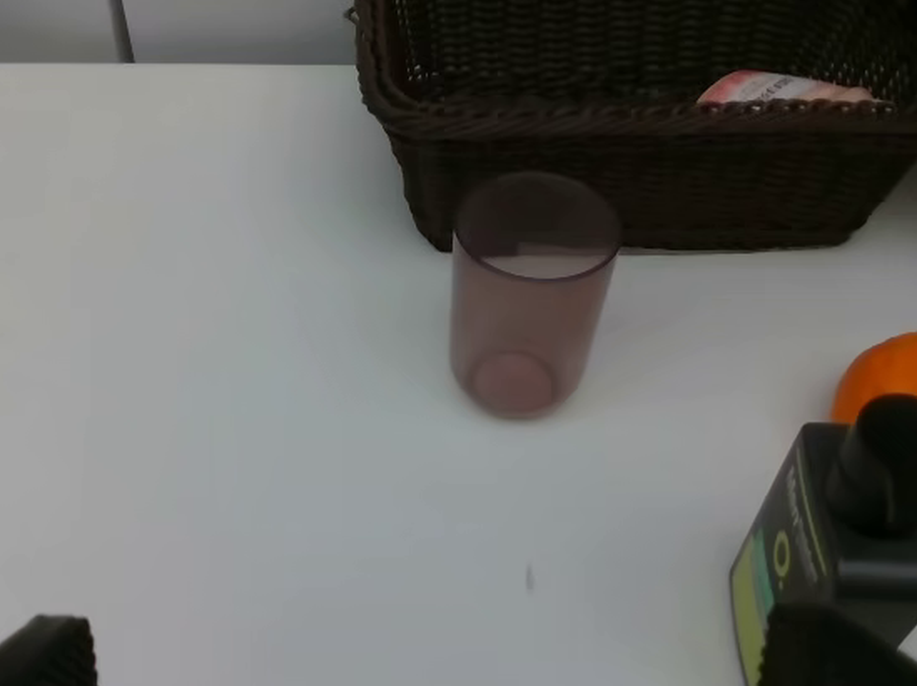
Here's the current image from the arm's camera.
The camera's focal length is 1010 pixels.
Q1. One statement says the black pump bottle @ (x=834, y=549) is right of the image centre; another says it is left. Which should be rejected, the first or the second?
A1. the second

Q2. Sweeping across the picture rightward, which of the mauve cup or the black pump bottle @ (x=834, y=549) gets touched first?
A2. the mauve cup

